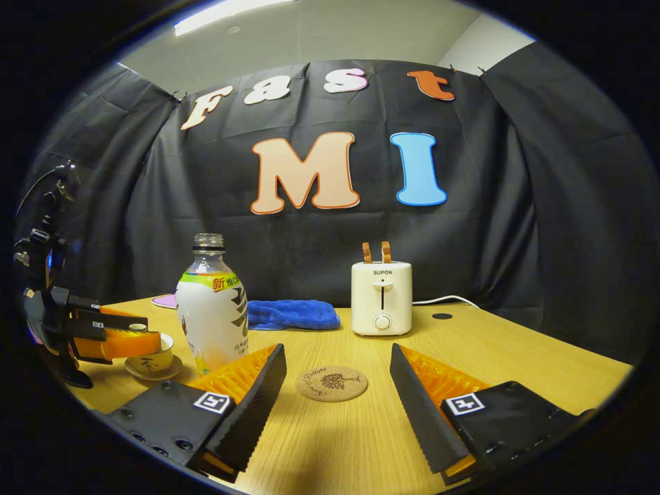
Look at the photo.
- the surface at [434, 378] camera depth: 8.9 centimeters.
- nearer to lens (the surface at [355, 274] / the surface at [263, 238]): The surface at [355, 274].
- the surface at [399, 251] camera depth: 66.4 centimeters.
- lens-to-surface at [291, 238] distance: 76.2 centimeters.
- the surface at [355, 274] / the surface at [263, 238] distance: 45.8 centimeters.
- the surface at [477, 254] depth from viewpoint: 59.0 centimeters.
